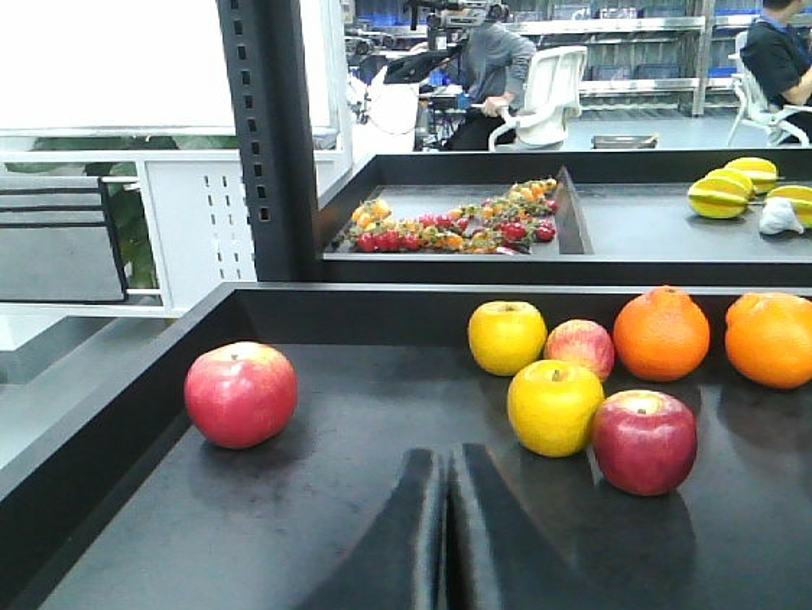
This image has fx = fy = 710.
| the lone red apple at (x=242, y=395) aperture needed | 9.6 centimetres |
